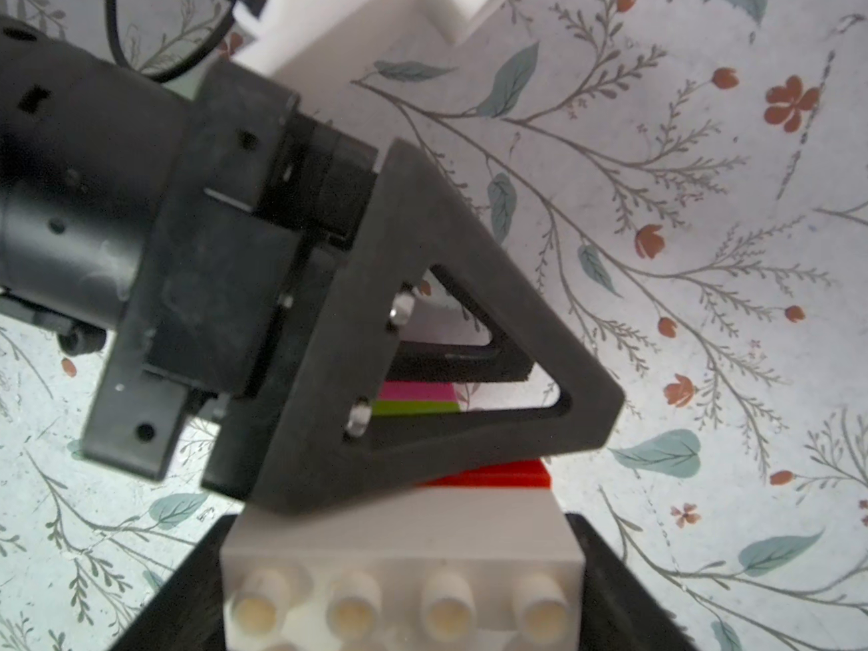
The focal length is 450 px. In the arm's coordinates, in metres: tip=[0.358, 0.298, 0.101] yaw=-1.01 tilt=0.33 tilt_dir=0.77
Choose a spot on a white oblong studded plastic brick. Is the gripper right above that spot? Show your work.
White oblong studded plastic brick: at (447, 608)
Going straight down, the gripper lands at: (403, 543)
Offset right in the image ≈ 0.008 m
Offset up in the image ≈ 0.005 m, ignoring height (the point only appears below the landing spot because of the viewpoint)
Image right, in the arm's axes = (cos(yaw), sin(yaw)) = (cos(-1.01), sin(-1.01)) = (0.532, -0.847)
Image up, in the arm's axes = (-sin(yaw), cos(yaw)) = (0.847, 0.532)
Move = offset right · image right + offset up · image up = 0.008 · (0.532, -0.847) + 0.005 · (0.847, 0.532) = (0.008, -0.004) m
Goal = tip + move = (0.358, 0.298) + (0.008, -0.004) = (0.366, 0.294) m
Distance to move = √(0.008² + (-0.004)²) = 0.009 m
Lined up (within 0.02 m)? 0.009 < 0.02, so yes
